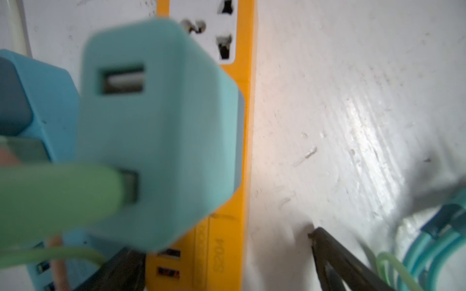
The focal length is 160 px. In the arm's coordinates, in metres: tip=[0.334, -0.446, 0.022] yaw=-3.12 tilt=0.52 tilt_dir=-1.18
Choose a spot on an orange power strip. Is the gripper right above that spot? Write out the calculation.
Orange power strip: at (203, 262)
Where the gripper would land: (232, 234)
Error right in the picture ~ -0.009 m
Error up in the picture ~ -0.002 m
Picture right, in the arm's axes = (cos(yaw), sin(yaw)) = (cos(-3.12), sin(-3.12)) = (-1.000, -0.022)
Picture up, in the arm's axes = (-sin(yaw), cos(yaw)) = (0.022, -1.000)
Move = error right * picture right + error up * picture up = -0.009 * (-1.000, -0.022) + (-0.002) * (0.022, -1.000) = (0.009, 0.002) m
New position = tip + move = (0.334, -0.446) + (0.009, 0.002) = (0.343, -0.444) m
Distance to move = sqrt(0.009**2 + 0.002**2) = 0.009 m
Lined up (within 0.02 m)? 0.009 < 0.02, so yes
